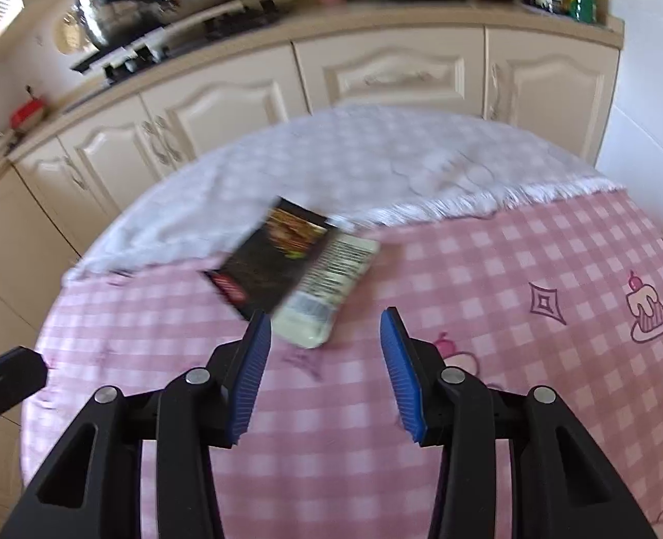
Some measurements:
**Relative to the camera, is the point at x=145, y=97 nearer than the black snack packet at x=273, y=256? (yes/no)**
no

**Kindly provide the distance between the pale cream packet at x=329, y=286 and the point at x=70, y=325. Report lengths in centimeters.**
23.8 cm

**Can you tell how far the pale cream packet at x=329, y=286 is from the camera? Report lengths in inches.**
7.5 in

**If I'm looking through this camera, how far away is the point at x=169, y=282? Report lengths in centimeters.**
22.4 cm

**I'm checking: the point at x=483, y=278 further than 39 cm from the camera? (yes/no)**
no

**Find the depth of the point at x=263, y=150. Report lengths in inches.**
12.5 in

